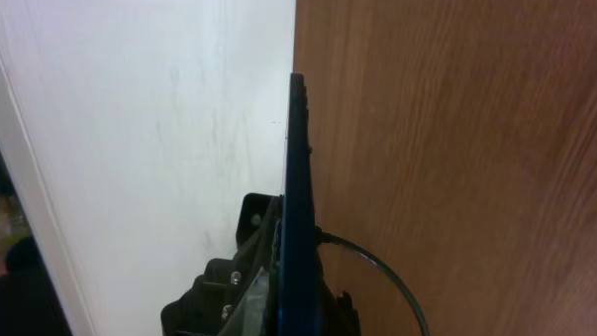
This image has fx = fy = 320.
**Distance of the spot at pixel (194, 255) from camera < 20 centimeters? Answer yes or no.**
no

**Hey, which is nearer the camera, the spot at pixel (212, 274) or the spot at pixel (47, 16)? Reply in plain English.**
Between the spot at pixel (212, 274) and the spot at pixel (47, 16), the one closer to the camera is the spot at pixel (212, 274).

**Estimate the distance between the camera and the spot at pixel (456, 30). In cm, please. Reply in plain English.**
The spot at pixel (456, 30) appears at a camera distance of 33.1 centimeters.

